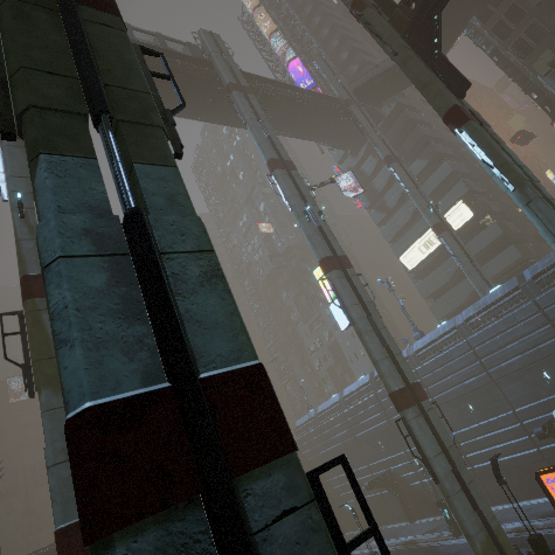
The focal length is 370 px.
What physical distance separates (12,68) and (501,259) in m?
41.5

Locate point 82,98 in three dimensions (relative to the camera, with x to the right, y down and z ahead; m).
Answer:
(-3.03, -2.77, 6.10)

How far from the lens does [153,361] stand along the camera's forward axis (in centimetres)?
408

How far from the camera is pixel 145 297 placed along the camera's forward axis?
4.62 metres

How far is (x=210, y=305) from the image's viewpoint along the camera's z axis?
4.83 meters

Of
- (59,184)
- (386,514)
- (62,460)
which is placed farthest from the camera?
(386,514)

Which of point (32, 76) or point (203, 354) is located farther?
point (32, 76)

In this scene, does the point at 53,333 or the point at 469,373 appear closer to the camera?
the point at 53,333

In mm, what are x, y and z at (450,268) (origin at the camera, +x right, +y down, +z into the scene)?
(19900, -968, 42068)

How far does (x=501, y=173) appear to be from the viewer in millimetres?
14475

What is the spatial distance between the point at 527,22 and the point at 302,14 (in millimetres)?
36428

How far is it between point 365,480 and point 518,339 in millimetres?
23626

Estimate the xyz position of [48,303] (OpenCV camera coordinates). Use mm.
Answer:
(-2538, 300, 4273)

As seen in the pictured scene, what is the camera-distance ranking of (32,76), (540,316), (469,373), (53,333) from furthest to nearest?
(469,373)
(540,316)
(32,76)
(53,333)

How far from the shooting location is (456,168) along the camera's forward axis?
41.8 m

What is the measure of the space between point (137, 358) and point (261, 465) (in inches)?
68.4

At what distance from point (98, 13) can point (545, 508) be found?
1321 inches

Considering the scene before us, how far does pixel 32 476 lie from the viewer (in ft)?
243

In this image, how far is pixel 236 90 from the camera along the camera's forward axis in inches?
1225

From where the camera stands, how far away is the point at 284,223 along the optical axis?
69809 millimetres

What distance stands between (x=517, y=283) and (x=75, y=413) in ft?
98.4

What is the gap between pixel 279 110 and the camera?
40.7 meters

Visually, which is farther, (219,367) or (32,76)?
(32,76)
